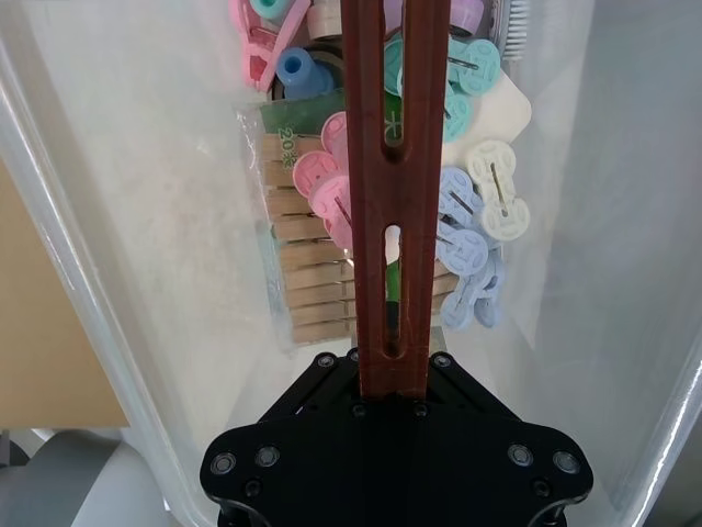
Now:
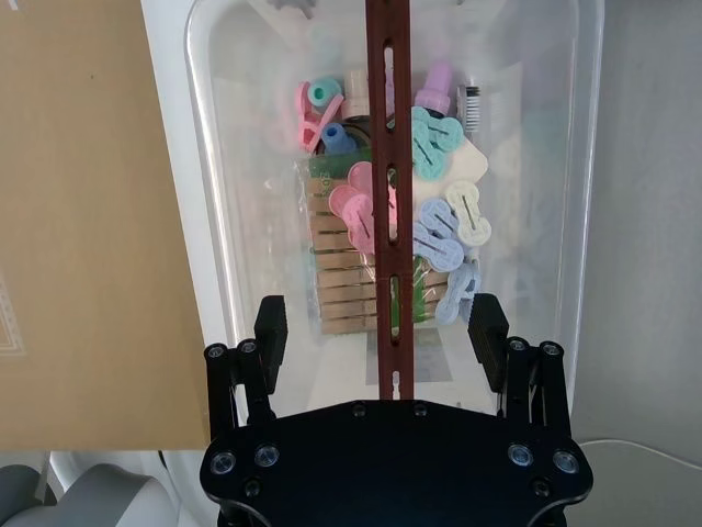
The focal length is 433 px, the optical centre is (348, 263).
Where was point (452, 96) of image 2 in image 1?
[486, 1]
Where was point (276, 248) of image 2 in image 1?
[227, 226]
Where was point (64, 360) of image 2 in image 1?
out of view
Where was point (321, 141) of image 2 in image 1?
[278, 78]
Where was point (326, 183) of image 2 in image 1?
[288, 146]
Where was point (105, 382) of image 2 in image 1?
[44, 364]
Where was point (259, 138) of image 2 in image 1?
[182, 69]
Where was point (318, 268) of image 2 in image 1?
[283, 263]
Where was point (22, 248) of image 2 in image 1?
out of view
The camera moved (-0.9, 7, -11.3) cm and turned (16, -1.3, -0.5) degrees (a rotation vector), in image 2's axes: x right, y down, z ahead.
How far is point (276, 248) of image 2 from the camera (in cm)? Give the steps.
Same point in image 1: (227, 226)
Lens distortion: small
With the camera's turn undone = (227, 226) rotated by (-16, 1.3, 0.5) degrees = (236, 347)
Disparity in y = 347 - 248 = 99 px
Pixels from centre = 347 - 263 = 84 px
Depth = (focal length · move down - pixels from centre · move ahead) / disparity = (433 · 7 - 84 · (-11.3)) / 99 = (3031 - (-949.2)) / 99 = 3980.2 / 99 = 40.2 cm
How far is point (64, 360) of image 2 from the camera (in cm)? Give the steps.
Same point in image 1: out of view, so can't triangulate
Depth by eye ≈ 48.7 cm
